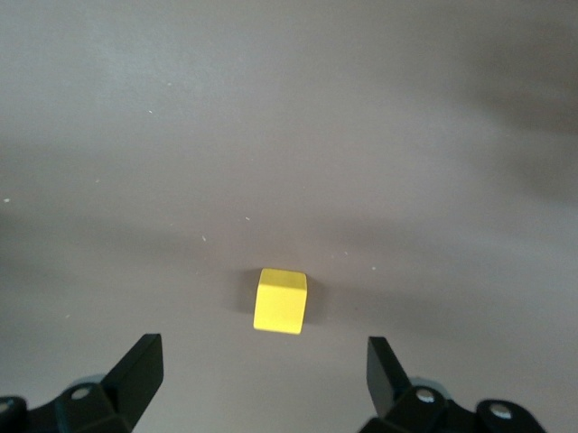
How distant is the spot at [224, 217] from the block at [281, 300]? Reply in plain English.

The block at [281, 300] and the spot at [224, 217] sit about 11.0 cm from each other.

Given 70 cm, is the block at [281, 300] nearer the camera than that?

yes

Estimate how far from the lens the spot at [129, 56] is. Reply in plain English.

The spot at [129, 56] has a depth from the camera of 34.9 cm.

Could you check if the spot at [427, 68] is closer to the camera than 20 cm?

no

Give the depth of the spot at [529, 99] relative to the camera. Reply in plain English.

The depth of the spot at [529, 99] is 35.4 cm.

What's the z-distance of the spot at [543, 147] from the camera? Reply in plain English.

The distance between the lens and the spot at [543, 147] is 36.4 cm.

